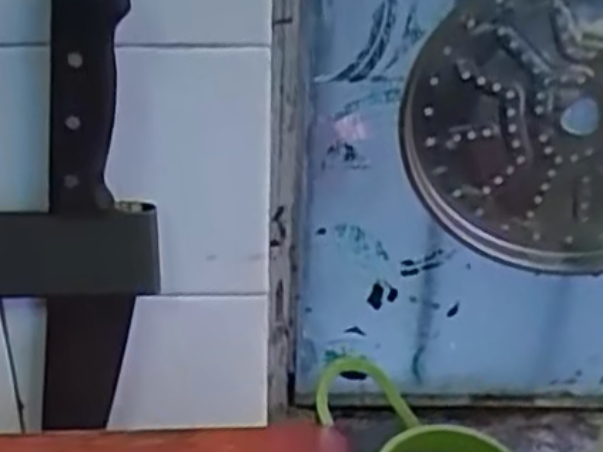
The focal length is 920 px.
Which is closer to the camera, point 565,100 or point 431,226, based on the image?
point 565,100

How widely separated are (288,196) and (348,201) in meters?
0.070

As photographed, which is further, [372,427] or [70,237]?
[372,427]

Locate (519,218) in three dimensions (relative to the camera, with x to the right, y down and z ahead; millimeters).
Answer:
(153, -5, 646)

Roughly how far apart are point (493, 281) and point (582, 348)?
101 mm

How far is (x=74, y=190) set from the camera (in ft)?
1.517

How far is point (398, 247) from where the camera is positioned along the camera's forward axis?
66.6 centimetres

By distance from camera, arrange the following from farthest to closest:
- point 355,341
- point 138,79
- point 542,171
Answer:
point 355,341 > point 542,171 > point 138,79

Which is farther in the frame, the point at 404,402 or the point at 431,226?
the point at 404,402

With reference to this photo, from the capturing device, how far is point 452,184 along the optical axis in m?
0.632

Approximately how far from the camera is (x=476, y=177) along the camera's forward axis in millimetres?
628

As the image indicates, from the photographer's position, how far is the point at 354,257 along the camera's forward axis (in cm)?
67.1

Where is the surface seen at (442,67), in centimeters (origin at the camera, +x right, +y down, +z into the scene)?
(9.1, -10.2, 59.0)

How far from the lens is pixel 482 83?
593 millimetres

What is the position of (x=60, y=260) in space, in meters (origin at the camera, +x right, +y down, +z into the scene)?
(-0.129, 0.018, 0.490)

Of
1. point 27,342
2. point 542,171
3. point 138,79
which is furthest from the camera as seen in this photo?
point 542,171

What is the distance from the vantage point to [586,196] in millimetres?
629

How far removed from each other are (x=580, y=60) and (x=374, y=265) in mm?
206

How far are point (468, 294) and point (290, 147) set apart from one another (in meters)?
0.206

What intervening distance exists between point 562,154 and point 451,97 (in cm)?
8.5

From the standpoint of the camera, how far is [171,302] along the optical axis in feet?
1.716

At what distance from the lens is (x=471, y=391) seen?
74.0 cm

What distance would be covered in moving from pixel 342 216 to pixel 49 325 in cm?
22.0
